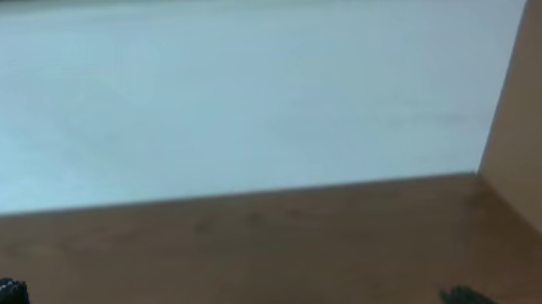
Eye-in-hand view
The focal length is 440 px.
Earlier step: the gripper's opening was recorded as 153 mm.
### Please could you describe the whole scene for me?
The scene is blurry and mostly empty, with a dark brown, wood-like surface along the bottom and a pale bluish-white area above it. A brown panel rises on the right side. Small dark shapes, probably the gripper's tips, peek in at the bottom edge.

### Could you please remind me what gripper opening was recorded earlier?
The recorded gripper opening was 153 mm.

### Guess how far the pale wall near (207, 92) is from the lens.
0.725 m

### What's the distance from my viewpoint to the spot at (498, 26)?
0.752 m

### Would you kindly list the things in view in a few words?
Brown surface, pale backdrop, brown side panel, dark gripper tips.

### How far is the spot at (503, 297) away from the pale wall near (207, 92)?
0.533 m

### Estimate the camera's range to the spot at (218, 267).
0.674 m

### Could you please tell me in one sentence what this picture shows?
It shows a blurry view of a brown, wood-like surface meeting a pale upright surface, with a brown panel on the right.

